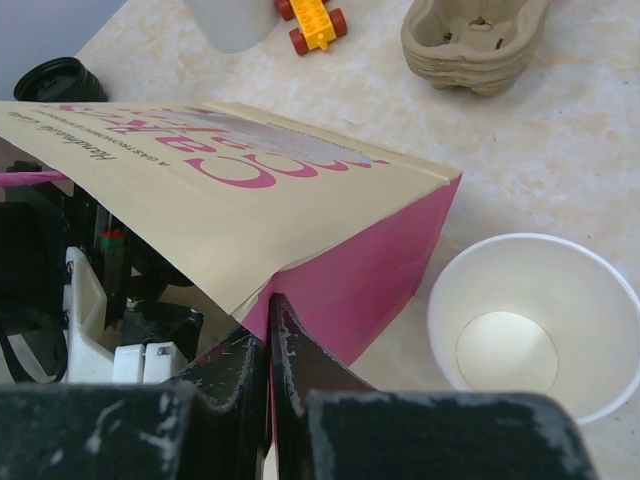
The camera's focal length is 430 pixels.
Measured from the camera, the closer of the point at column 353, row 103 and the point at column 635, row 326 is the point at column 635, row 326.
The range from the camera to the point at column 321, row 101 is 47 centimetres.
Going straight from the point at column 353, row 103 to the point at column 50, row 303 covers 37 centimetres.
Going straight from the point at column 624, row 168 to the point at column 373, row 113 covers 22 centimetres.
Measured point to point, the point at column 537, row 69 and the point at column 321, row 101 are 20 centimetres apart.
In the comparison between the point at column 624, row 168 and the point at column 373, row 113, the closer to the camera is the point at column 624, row 168.
